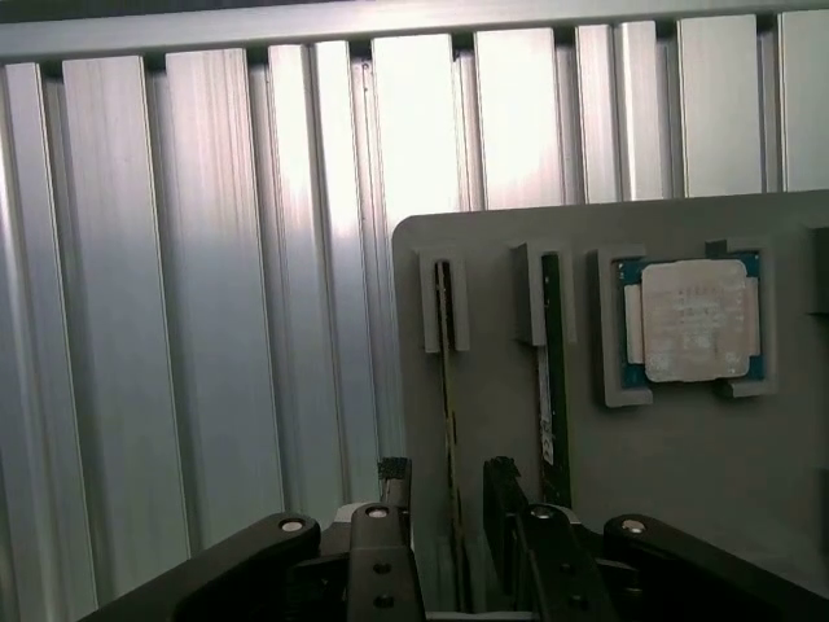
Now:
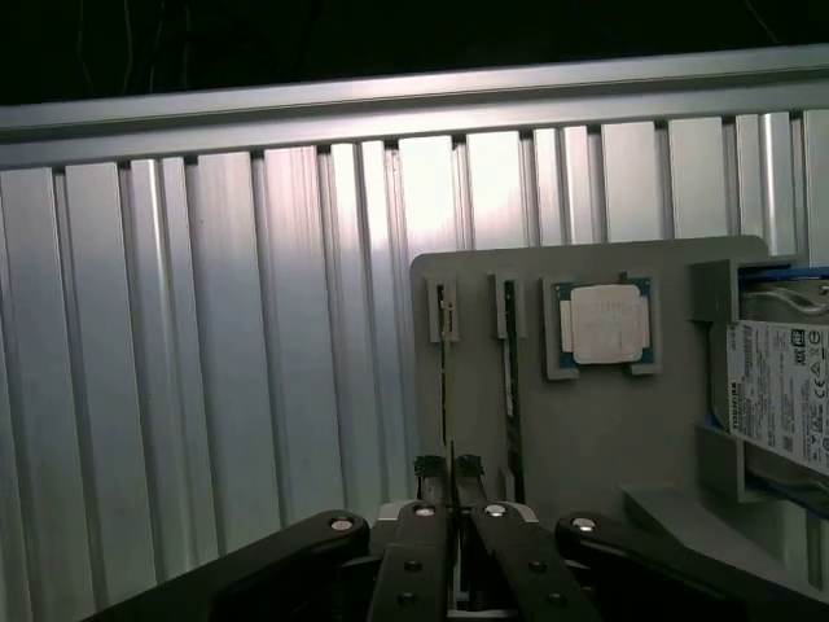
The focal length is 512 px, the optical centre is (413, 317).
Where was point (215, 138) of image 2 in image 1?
[89, 33]
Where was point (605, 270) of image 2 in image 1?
[692, 238]
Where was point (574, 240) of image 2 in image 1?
[635, 195]
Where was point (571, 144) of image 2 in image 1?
[632, 50]
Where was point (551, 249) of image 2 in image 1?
[609, 207]
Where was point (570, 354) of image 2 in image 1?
[640, 367]
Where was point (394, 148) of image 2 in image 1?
[365, 56]
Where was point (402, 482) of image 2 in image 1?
hidden
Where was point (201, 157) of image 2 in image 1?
[67, 63]
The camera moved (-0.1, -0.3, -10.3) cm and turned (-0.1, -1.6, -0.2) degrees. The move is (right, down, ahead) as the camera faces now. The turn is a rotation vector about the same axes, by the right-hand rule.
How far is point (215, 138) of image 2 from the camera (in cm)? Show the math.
Match in image 1: (89, 33)
Lens distortion: small
Without the rotation = (89, 33) rotated by (0.1, 1.6, 0.2) degrees = (109, 36)
Disparity in x = 109 - 215 = -106 px
Pixels from centre = 109 - 413 = -304 px
Depth = (focal length * move right - pixels from centre * move ahead) / disparity = (512 * (-0.1) - (-304) * (-10.3)) / (-106) = (-51.2 - 3131.2) / (-106) = -3182.4 / (-106) = 30.0 cm
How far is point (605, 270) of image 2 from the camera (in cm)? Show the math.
Match in image 1: (692, 238)
Lens distortion: small
Without the rotation = (692, 238) rotated by (0.1, 1.6, 0.2) degrees = (711, 237)
Disparity in x = 711 - 605 = 106 px
Pixels from centre = 711 - 413 = 298 px
Depth = (focal length * move right - pixels from centre * move ahead) / disparity = (512 * (-0.1) - 298 * (-10.3)) / 106 = (-51.2 - (-3069.4)) / 106 = 3018.2 / 106 = 28.5 cm
